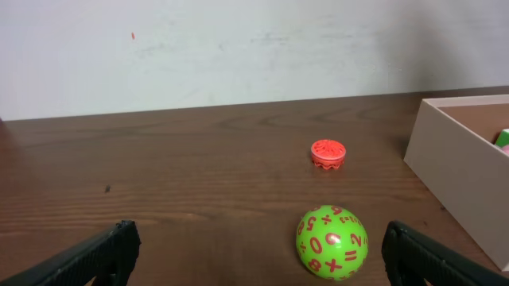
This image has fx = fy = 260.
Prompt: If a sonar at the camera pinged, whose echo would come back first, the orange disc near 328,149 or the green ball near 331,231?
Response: the green ball

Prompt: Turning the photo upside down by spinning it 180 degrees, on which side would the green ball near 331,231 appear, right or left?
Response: left

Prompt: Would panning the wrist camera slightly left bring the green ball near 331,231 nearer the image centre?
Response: no

